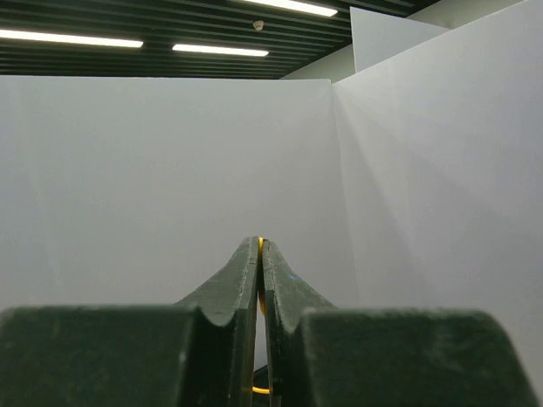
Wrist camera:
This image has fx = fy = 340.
The z-distance from the camera to the point at column 463, row 64 is 712 millimetres.
The range from the camera to the point at column 58, row 189 is 634 millimetres.
Relative to the camera, the point at column 192, row 41 sits at a depth of 3432 millimetres.
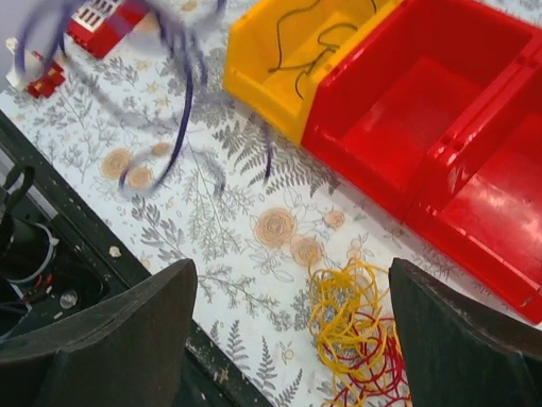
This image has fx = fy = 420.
The z-distance from the camera to the point at column 350, row 50 is 357 millimetres.
The range from the camera to the point at column 486, row 239 is 334 millimetres.
Relative to the camera, the point at column 250, row 365 sits at a depth of 353 millimetres.
